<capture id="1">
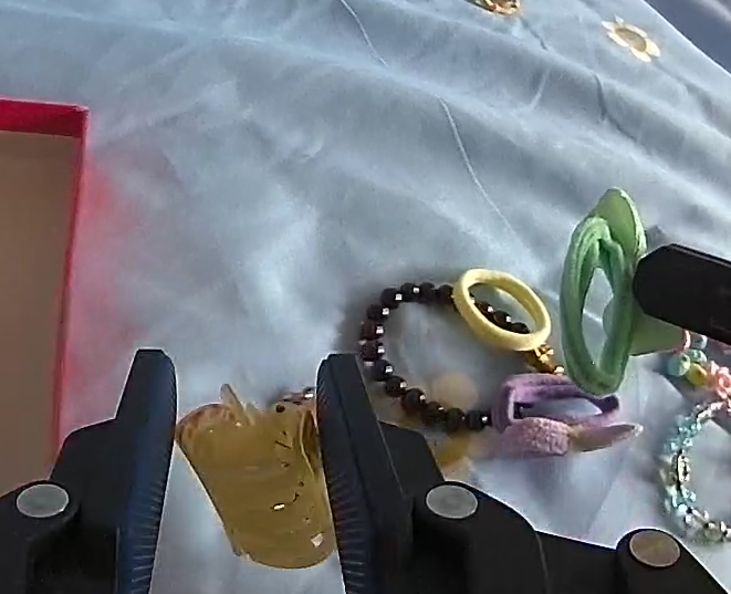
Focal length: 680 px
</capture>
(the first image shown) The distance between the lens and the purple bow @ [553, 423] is 8 inches.
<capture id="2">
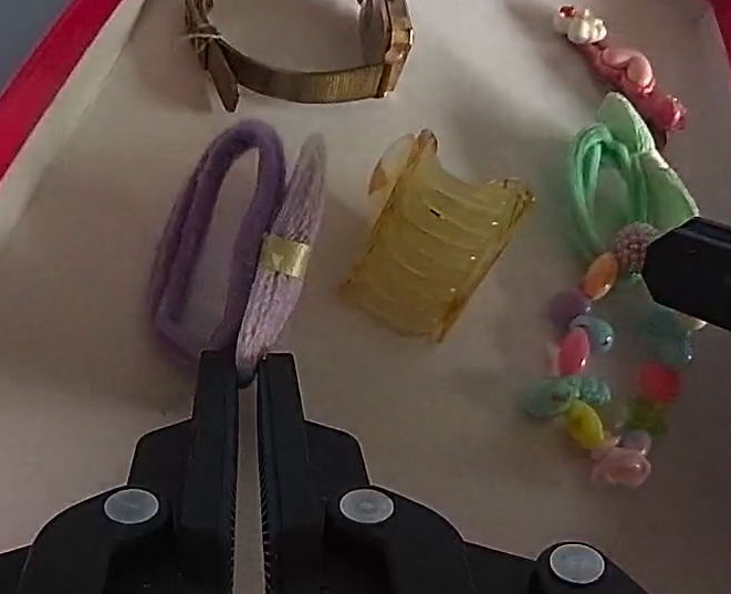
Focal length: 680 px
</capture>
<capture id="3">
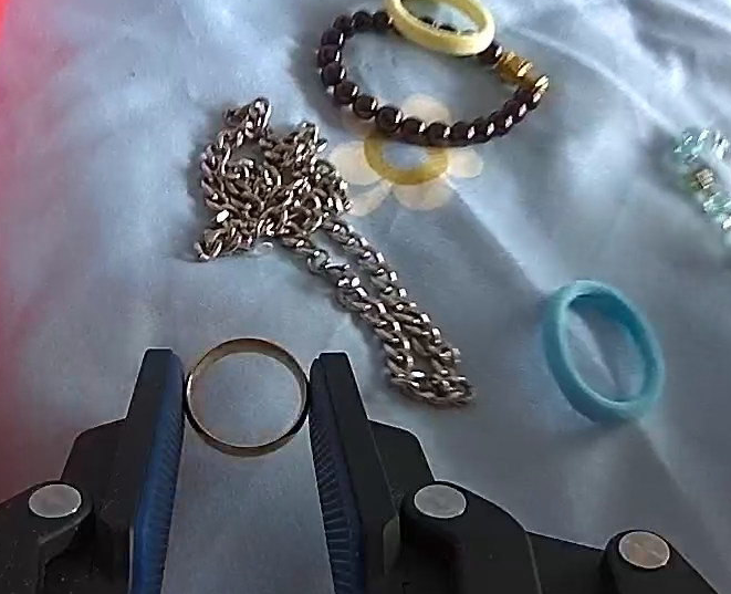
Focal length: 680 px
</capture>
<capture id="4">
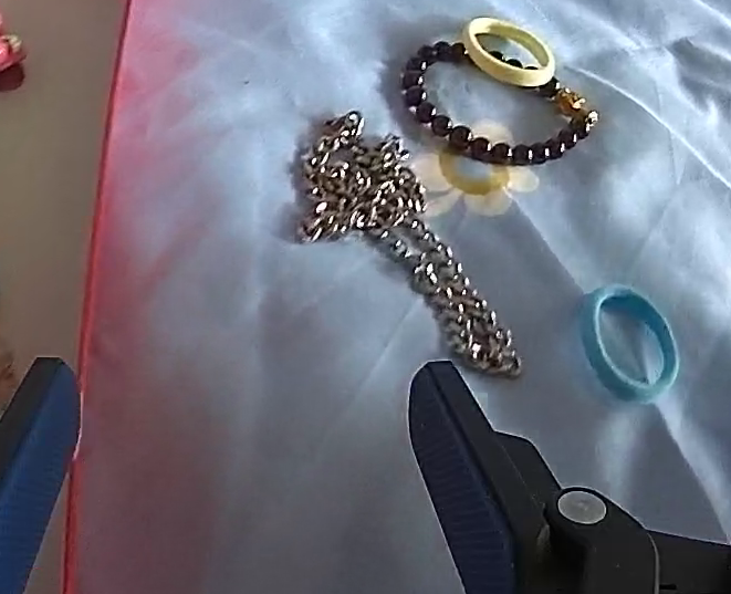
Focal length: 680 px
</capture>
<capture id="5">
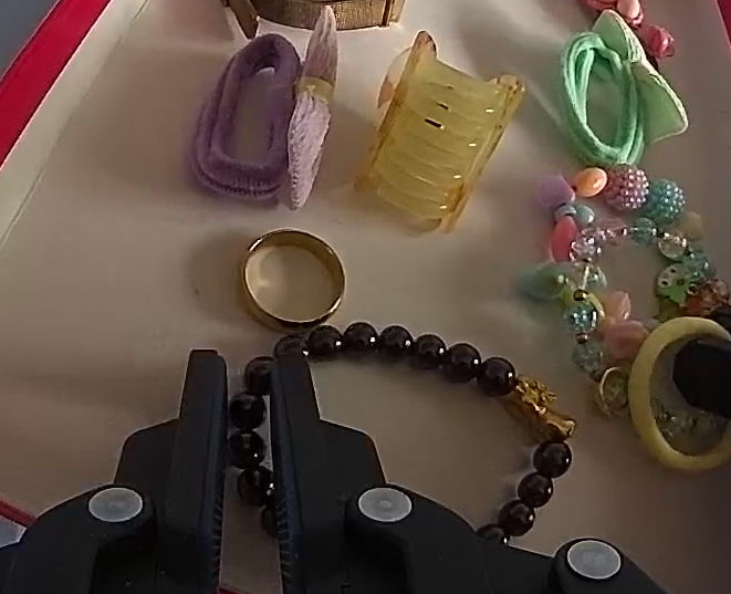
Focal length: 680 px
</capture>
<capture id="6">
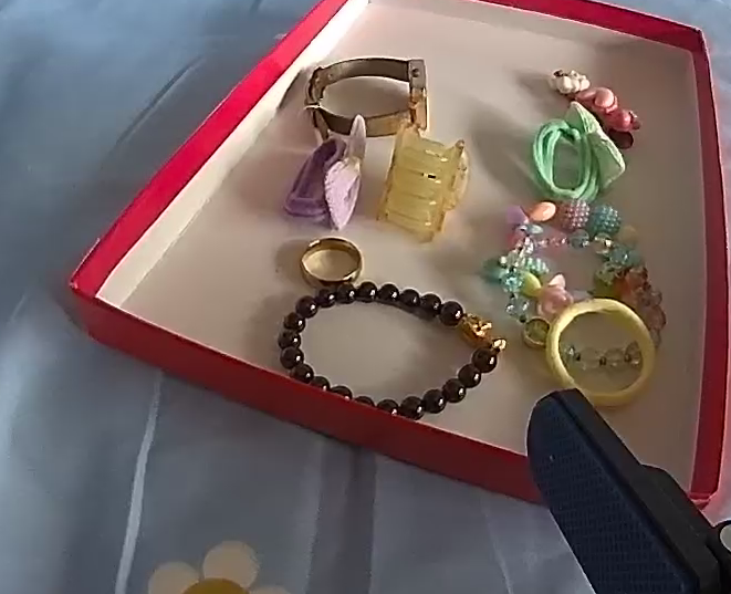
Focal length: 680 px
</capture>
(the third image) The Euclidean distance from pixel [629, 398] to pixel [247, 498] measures 4 inches.
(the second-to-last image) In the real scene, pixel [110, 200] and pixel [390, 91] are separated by 3 inches, point to point.
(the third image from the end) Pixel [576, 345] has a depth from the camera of 8 inches.
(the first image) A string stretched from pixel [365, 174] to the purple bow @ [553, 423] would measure 5 inches.
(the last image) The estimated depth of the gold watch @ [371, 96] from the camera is 13 inches.
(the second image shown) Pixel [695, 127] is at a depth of 9 inches.
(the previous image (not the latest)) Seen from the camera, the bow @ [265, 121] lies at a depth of 6 inches.
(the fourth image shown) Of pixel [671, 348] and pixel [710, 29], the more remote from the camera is pixel [710, 29].
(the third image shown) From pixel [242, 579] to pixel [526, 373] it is 3 inches.
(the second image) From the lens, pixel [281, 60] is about 7 inches away.
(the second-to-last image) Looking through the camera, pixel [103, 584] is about 3 inches away.
